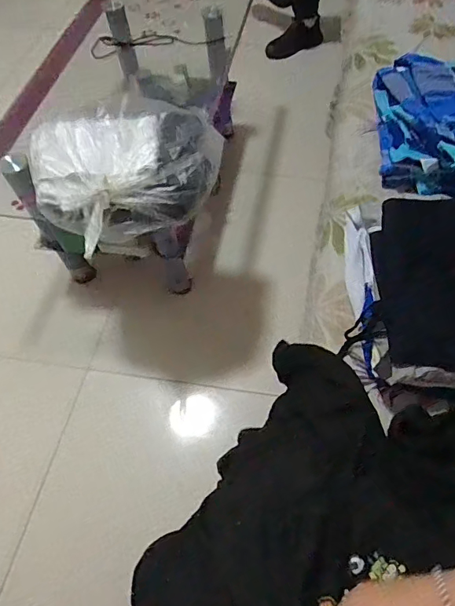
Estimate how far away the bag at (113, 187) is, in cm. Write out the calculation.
Endpoints: (34, 197), (224, 140)
Physical size ≈ 40.4 cm
Apparent size = √((224 − 34)² + (197 − 140)²) = 198 px
Focal length ≈ 450 px
Distance = focal length × physical size / apparent size = 450 × 40.4 / 198 = 91.8 cm
